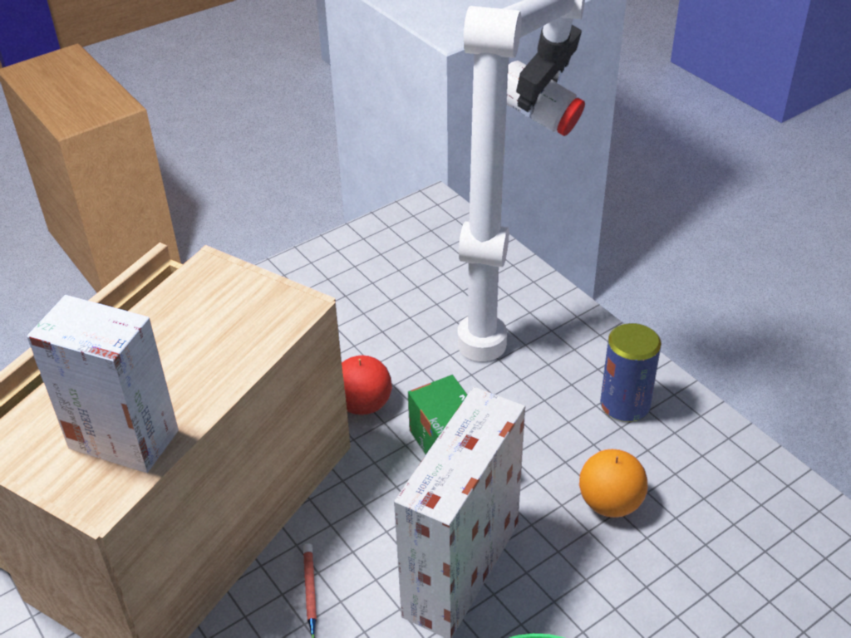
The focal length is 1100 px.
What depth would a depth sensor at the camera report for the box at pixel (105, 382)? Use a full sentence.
The estimated depth of the box at pixel (105, 382) from the camera is 98 cm.
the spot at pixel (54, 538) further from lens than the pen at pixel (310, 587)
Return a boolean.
False
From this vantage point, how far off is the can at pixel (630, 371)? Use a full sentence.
The depth at the can at pixel (630, 371) is 136 cm.
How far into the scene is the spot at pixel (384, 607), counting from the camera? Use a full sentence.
The range from the camera to the spot at pixel (384, 607) is 124 cm.
